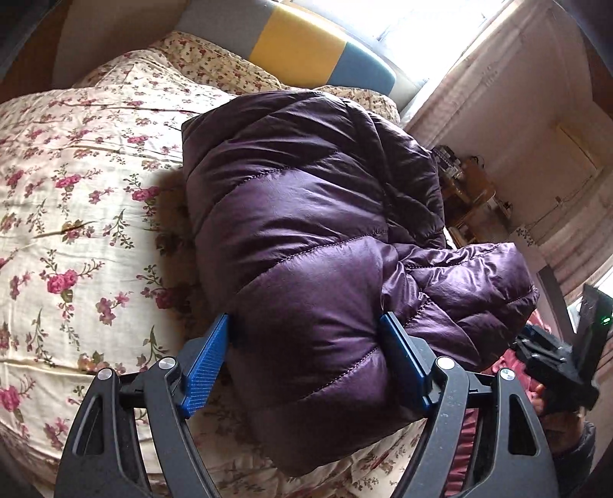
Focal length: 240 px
Which is closer to the camera if you compare the purple jacket at (x=306, y=229) and the spot at pixel (x=135, y=154)?
the purple jacket at (x=306, y=229)

How much farther away does the spot at pixel (x=105, y=232) sit than the spot at pixel (x=239, y=369)?
approx. 4.4 cm

Compute the depth of the spot at pixel (x=135, y=382) in camera coordinates.
approx. 6.1 cm

For this image, determine the depth of the spot at pixel (x=312, y=215).
approx. 12.6 cm

How much is the distance from the purple jacket at (x=306, y=229) to the spot at pixel (x=312, y=215)?
approx. 0.9 cm

How far back from the lens is the spot at pixel (x=235, y=327)?
approx. 11.5 cm

How far away does the spot at pixel (x=375, y=316) sit from the point where this was shot?
approx. 11.4 cm

